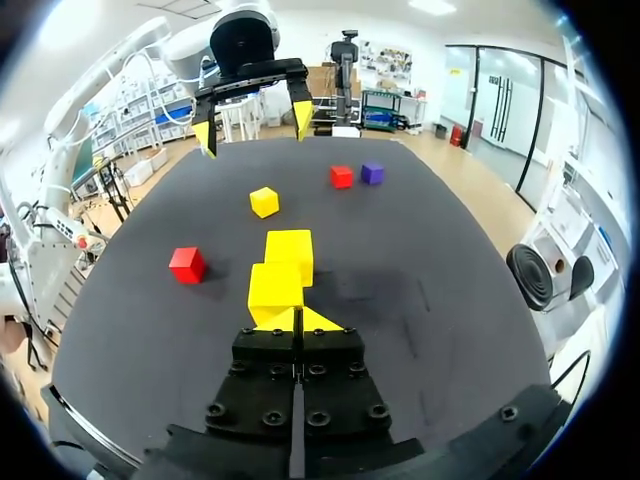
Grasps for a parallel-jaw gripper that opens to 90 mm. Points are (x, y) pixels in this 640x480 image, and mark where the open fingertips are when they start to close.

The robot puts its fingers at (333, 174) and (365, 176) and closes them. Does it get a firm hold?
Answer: No

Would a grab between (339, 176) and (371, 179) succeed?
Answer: No

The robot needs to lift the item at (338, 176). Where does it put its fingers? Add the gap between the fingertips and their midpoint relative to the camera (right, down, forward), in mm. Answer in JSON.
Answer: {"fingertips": [[323, 179], [357, 182]], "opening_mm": 61, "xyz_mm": [62, -93, 368]}

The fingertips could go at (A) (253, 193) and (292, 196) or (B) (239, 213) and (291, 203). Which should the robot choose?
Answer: B

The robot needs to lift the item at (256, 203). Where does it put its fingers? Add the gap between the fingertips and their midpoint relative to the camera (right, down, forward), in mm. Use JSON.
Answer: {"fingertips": [[245, 204], [287, 207]], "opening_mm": 67, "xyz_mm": [-60, -40, 313]}

